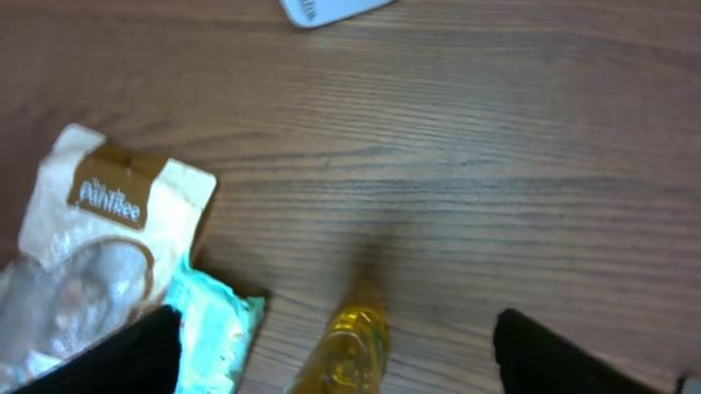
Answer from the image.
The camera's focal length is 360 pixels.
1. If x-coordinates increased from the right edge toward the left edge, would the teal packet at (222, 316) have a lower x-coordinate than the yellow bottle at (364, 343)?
no
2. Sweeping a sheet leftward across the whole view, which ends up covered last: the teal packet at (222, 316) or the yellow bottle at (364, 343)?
the teal packet
